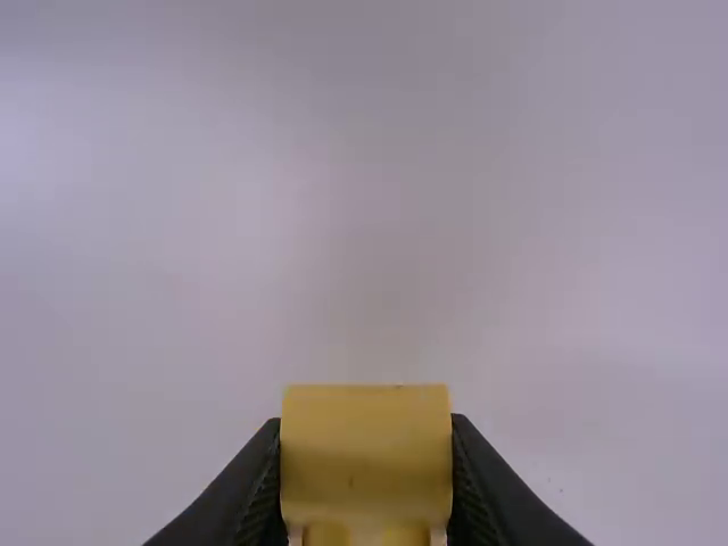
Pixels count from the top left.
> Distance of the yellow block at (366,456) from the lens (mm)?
82 millimetres.
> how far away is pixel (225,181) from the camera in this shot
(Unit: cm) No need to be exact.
18 centimetres.
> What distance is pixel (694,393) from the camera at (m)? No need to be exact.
0.20 metres.
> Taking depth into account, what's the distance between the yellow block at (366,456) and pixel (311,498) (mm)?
13 millimetres.
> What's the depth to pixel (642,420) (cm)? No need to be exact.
20 centimetres.
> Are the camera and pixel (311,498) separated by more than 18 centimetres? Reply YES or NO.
NO.
